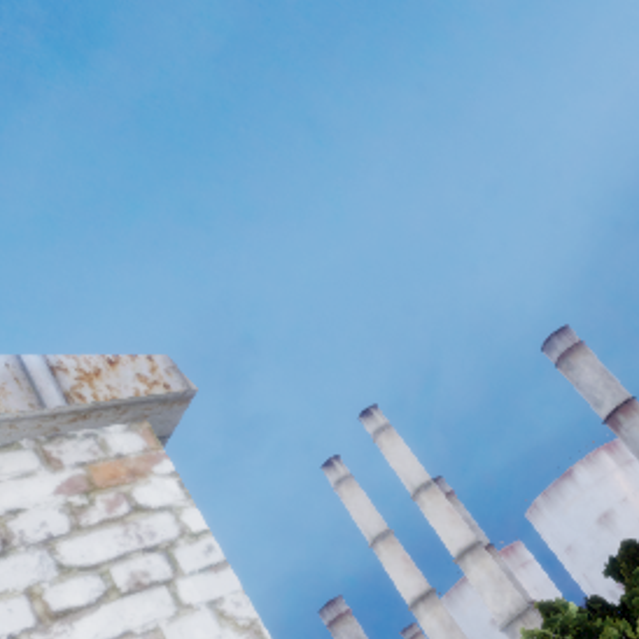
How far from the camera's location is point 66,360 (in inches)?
221

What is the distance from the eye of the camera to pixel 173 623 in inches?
188

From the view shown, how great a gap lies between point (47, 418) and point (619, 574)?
123 feet

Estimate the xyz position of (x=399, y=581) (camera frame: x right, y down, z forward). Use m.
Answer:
(7.11, 22.08, 61.40)

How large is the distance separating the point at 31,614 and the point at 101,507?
84cm

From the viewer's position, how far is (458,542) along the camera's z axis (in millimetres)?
56851

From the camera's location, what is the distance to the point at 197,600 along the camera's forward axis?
4.96 metres

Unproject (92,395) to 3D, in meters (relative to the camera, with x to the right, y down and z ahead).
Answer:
(-1.46, 0.54, 5.47)

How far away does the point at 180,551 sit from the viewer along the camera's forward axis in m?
5.18

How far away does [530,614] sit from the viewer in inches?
2095

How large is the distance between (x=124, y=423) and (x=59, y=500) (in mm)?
824

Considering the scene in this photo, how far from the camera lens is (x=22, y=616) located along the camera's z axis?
4.47 meters

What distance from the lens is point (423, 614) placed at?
5958 cm

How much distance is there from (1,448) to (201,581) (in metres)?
1.52

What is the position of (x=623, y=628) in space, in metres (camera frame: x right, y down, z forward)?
(12.57, 12.84, 28.44)

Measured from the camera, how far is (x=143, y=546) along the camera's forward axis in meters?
5.10
